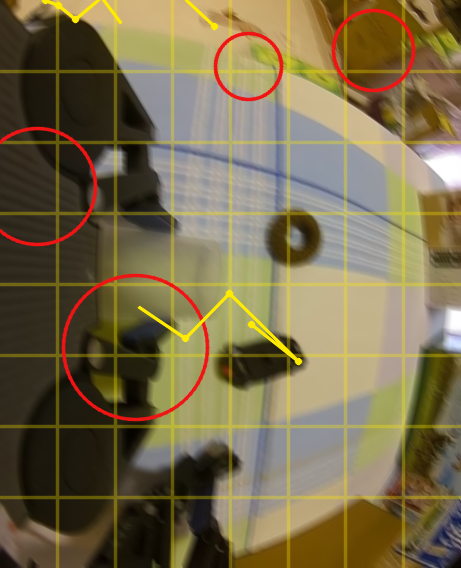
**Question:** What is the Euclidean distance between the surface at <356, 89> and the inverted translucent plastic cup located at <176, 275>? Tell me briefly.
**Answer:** ~1090 millimeters

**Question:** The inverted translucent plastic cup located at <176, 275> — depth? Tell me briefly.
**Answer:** About 142 millimeters.

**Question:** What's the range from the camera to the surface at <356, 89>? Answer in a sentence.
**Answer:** Its depth is about 768 millimeters.

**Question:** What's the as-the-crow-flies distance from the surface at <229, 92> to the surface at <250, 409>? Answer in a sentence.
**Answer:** They're about 272 millimeters apart.

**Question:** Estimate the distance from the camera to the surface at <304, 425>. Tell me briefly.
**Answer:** Maybe 236 millimeters.

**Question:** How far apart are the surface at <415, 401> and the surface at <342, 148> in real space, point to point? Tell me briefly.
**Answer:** About 434 millimeters.

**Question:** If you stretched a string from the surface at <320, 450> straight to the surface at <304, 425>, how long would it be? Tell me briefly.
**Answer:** Around 62 millimeters.

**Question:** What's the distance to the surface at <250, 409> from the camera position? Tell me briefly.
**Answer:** Close to 206 millimeters.

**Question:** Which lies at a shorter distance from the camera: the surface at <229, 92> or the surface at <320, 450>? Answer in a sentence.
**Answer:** I'd say the surface at <229, 92>.

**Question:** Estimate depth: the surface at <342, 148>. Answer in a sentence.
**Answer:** That's 249 millimeters.

